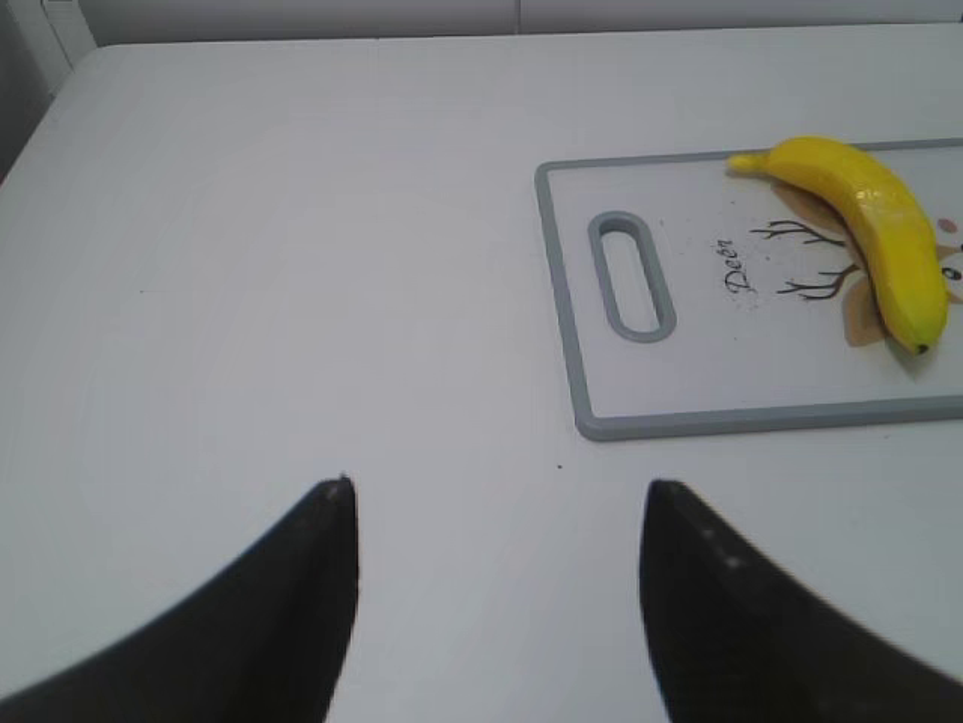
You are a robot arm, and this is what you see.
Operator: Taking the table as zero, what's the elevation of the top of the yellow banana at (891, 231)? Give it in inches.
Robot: Its top is 1.5 inches up.
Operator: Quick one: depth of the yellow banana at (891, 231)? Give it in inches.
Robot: About 17.1 inches.
